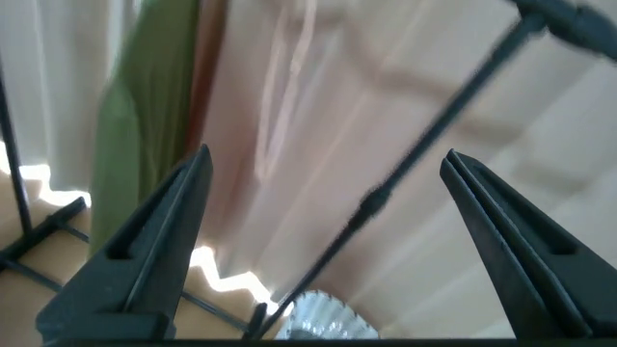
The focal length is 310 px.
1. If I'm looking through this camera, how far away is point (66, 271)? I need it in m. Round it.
That's 0.87 metres.
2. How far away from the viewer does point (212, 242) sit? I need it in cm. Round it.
Roughly 99 centimetres from the viewpoint.
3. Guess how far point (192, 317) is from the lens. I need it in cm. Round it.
Maybe 95 centimetres.
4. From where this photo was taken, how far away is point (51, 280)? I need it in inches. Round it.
Close to 33 inches.
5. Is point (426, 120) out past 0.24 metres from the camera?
yep
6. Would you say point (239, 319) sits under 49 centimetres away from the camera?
nope
